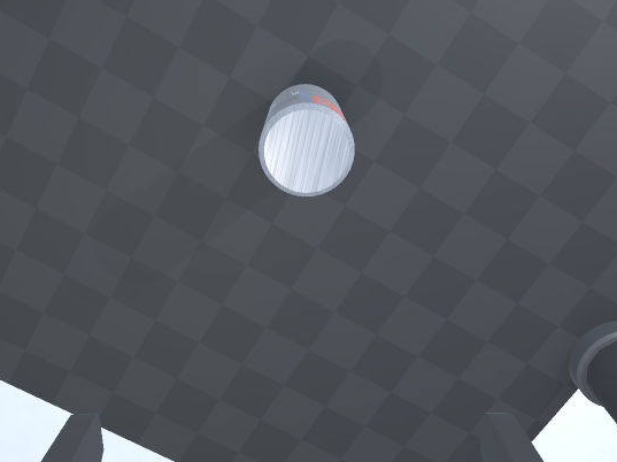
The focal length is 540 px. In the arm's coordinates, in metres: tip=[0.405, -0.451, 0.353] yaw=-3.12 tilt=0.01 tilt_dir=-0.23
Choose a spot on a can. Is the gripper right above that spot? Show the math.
Can: at (306, 141)
Spot straight below the gripper: (296, 135)
Gap right in the image ~ 0.006 m
Gap up in the image ~ -0.005 m
Image right, in the arm's axes = (cos(yaw), sin(yaw)) = (cos(-3.12), sin(-3.12)) = (-1.000, -0.022)
Image up, in the arm's axes = (-sin(yaw), cos(yaw)) = (0.022, -1.000)
Move = gap right * image right + gap up * image up = 0.006 * (-1.000, -0.022) + (-0.005) * (0.022, -1.000) = (-0.006, 0.005) m
New position = tip + move = (0.405, -0.451) + (-0.006, 0.005) = (0.399, -0.446) m
Length of the move = sqrt((-0.006)**2 + 0.005**2) = 0.008 m
Lined up (within 0.02 m)? 0.008 < 0.02, so yes
